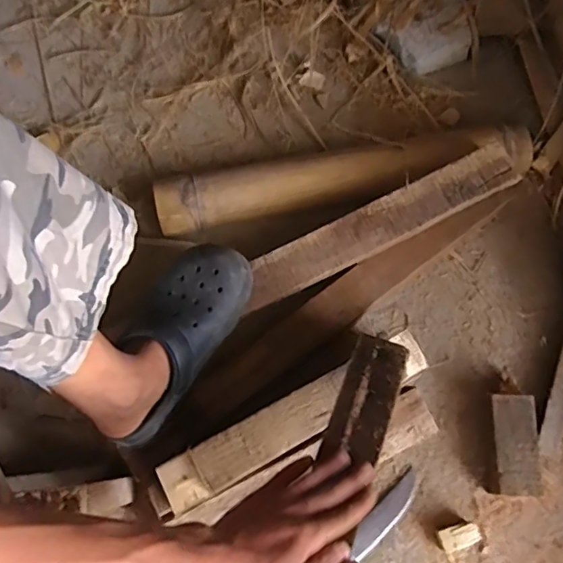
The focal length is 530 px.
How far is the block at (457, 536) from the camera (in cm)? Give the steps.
Edge pixels: (440, 544), (479, 530)
Real size ~ 5.4 cm
Size in pixels = sqrt((479 - 440)**2 + (544 - 530)**2) = 41 px
Distance = focal length * real size / size in pixels = 530 * 5.4 / 41 = 69.8 cm
